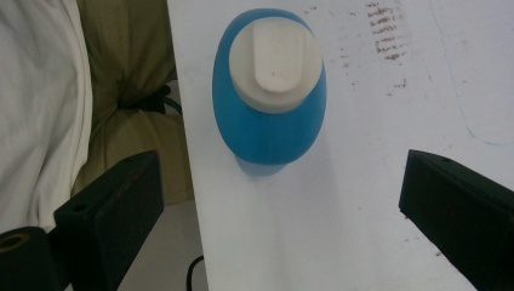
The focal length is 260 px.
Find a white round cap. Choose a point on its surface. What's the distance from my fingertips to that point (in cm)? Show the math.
Where the fingertips would meet: at (277, 160), depth ≈ 11.2 cm
White round cap: at (275, 60), depth ≈ 8.2 cm
Ahead = object depth - fingertip depth = 8.2 - 11.2 = -3.0 cm
Right of the fingertips ≈ -0.3 cm
Down from the fingertips ≈ -3.3 cm
Straight-line distance = sqrt(ahead^2 + right^2 + down^2) = sqrt((-3.0)^2 + (-0.3)^2 + (-3.3)^2) = 4.5 cm
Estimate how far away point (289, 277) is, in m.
0.261
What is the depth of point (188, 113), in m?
0.282
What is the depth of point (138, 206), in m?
0.077
